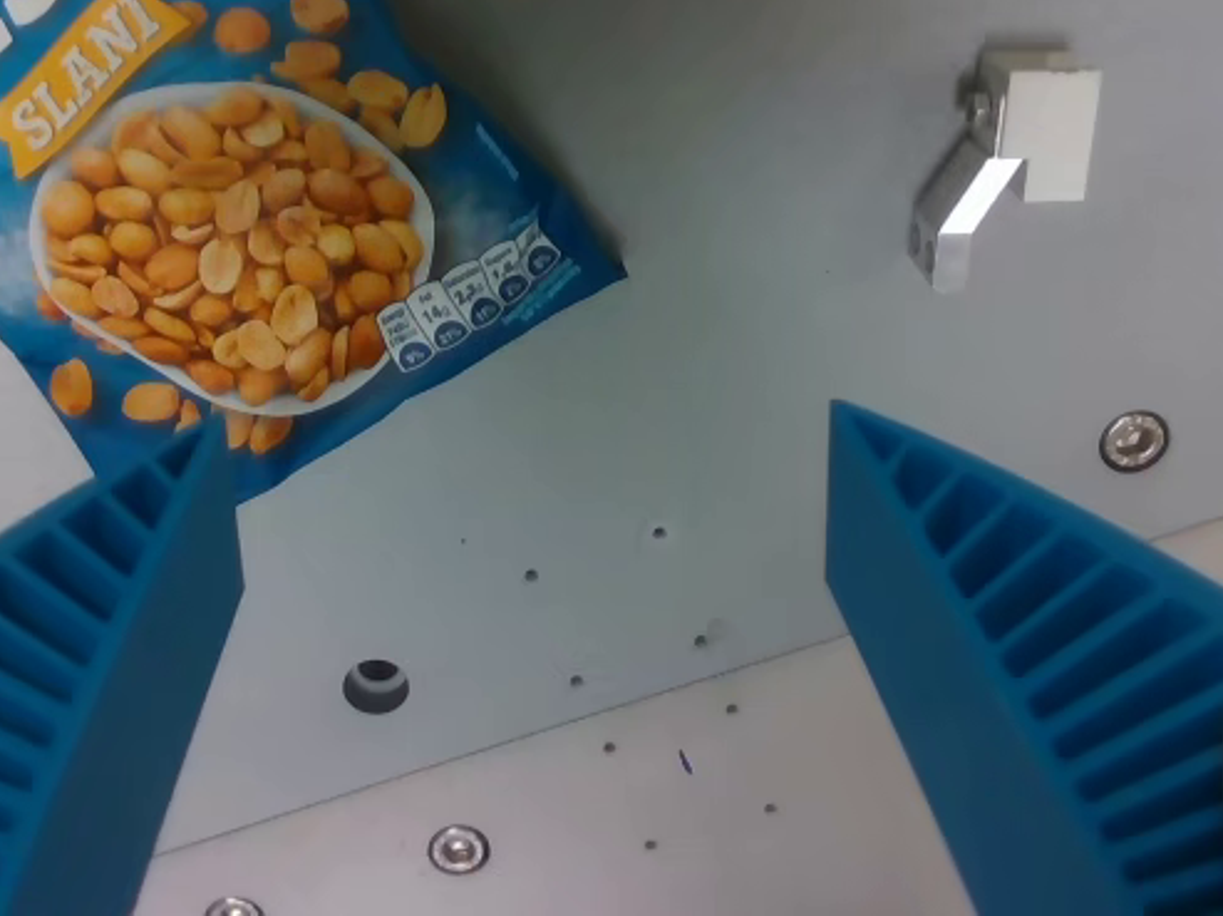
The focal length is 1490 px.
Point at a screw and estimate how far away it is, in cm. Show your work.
Pixel: (1134, 443)
Edges: (1100, 441), (1169, 441)
Apparent size = 1169 - 1100 = 69 px
True size ≈ 1.8 cm
Distance from the camera = focal length · true size / apparent size = 1490 · 1.8 / 69 = 38.9 cm
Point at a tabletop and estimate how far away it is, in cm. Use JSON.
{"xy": [782, 296], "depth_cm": 37.1}
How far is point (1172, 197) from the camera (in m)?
0.362
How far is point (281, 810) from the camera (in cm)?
43.6
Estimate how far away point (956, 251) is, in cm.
34.7
